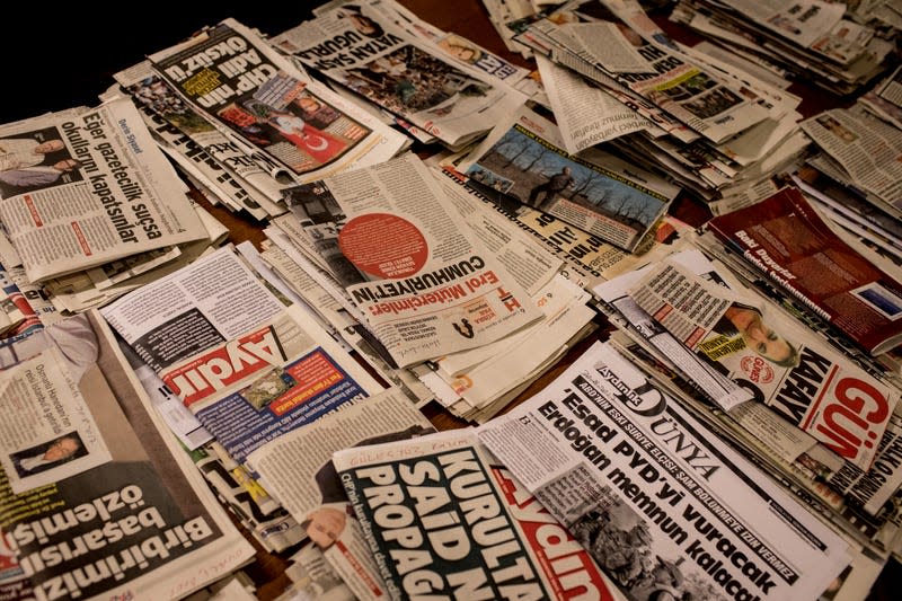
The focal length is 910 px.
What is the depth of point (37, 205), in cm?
128.0
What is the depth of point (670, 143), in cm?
144.0
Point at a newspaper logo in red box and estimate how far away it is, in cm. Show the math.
Pixel: (227, 365)
Edges: (170, 389), (279, 342)
Size in the image = √((279 − 170)² + (389 − 342)²) = 119 px
Real size ≈ 15.3 cm
Distance = focal length × real size / size in the image = 910 × 15.3 / 119 = 117.0 cm
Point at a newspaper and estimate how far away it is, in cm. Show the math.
Pixel: (237, 351)
Edges: (129, 294), (338, 405)
Size in the image = √((338 − 129)² + (405 − 294)²) = 237 px
Real size ≈ 31.1 cm
Distance = focal length × real size / size in the image = 910 × 31.1 / 237 = 119.4 cm
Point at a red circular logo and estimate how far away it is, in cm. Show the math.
Pixel: (383, 245)
Edges: (338, 233), (426, 256)
Size in the image = √((426 − 338)² + (256 − 233)²) = 91 px
Real size ≈ 13.0 cm
Distance = focal length × real size / size in the image = 910 × 13.0 / 91 = 130.0 cm
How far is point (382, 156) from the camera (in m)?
1.44
